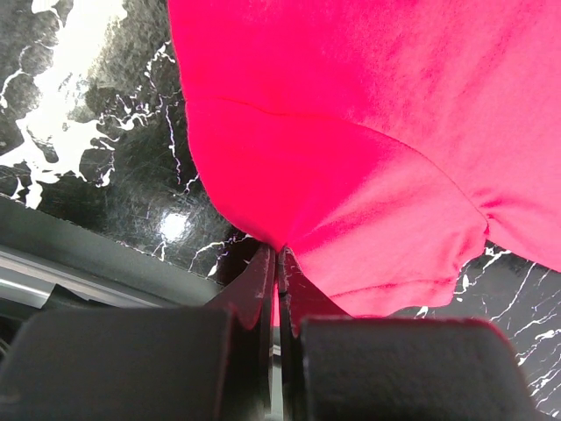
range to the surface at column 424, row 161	19.0 cm.
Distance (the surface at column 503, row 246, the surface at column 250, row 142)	19.0 cm.
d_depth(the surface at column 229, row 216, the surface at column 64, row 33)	4.0 cm.
